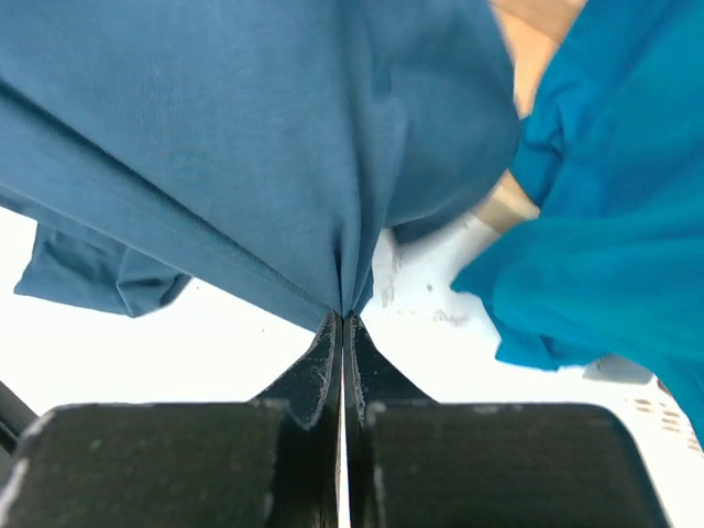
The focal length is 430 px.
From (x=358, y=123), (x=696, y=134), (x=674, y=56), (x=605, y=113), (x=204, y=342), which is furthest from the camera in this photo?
(x=204, y=342)

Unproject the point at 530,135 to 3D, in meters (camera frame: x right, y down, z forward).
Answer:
(0.179, -0.128, 0.423)

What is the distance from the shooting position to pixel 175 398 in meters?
0.385

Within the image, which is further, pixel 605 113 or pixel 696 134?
pixel 605 113

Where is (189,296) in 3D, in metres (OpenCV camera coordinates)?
(-0.151, 0.030, 0.405)

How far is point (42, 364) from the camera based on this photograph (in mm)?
391

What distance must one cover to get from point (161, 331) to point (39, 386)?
0.388ft

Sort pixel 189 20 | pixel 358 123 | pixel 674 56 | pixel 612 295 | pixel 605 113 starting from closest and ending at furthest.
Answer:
pixel 189 20, pixel 358 123, pixel 612 295, pixel 674 56, pixel 605 113

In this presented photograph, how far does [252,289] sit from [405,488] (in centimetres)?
13.2

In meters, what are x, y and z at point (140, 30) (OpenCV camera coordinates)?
(-0.060, -0.068, 0.123)

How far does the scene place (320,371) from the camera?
0.093 meters

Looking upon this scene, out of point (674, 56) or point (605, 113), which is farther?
point (605, 113)

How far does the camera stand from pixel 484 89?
181mm

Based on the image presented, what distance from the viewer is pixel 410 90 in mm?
160

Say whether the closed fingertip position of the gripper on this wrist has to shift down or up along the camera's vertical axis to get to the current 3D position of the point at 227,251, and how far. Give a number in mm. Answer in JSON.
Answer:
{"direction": "up", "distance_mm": 25}

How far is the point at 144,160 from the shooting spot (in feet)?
0.433

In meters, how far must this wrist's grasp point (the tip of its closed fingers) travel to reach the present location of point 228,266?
0.046

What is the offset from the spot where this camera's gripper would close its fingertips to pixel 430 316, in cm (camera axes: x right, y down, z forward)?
(7.7, 2.7, 25.3)

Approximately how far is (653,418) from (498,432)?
420mm

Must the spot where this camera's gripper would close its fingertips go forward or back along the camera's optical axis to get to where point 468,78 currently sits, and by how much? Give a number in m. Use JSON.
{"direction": "forward", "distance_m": 0.027}

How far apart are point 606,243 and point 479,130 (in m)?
0.082

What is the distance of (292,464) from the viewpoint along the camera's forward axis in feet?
0.136

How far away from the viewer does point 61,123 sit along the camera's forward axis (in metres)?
0.127

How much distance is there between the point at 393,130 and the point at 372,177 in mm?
20

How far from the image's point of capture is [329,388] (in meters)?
0.084

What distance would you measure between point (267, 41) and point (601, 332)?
0.604 ft

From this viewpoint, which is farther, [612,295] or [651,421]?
[651,421]
